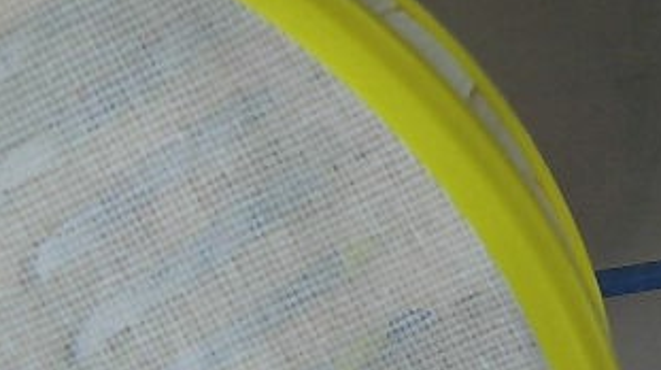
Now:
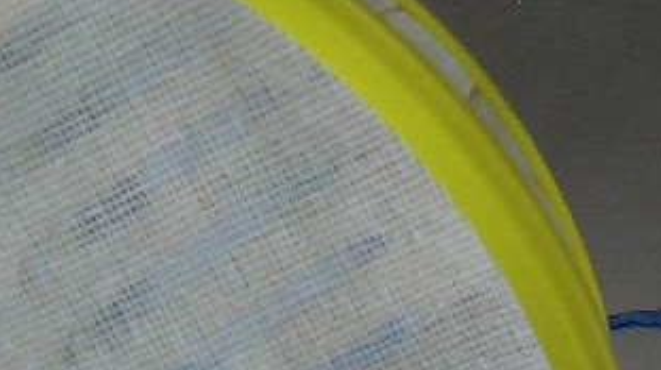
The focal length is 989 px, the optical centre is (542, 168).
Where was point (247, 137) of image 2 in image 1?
moved
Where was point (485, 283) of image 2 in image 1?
moved
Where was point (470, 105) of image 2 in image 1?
moved
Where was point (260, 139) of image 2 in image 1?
moved
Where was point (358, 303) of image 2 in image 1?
moved
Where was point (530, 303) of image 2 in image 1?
moved
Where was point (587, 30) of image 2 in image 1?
out of view
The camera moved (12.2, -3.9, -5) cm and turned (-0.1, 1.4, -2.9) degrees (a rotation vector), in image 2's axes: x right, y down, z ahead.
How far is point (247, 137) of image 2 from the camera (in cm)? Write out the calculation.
Match in image 1: it moved, so can't triangulate
Depth by eye: about 15.6 cm
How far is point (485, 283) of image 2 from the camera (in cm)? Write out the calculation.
Match in image 1: it moved, so can't triangulate
Depth by eye: about 15.7 cm
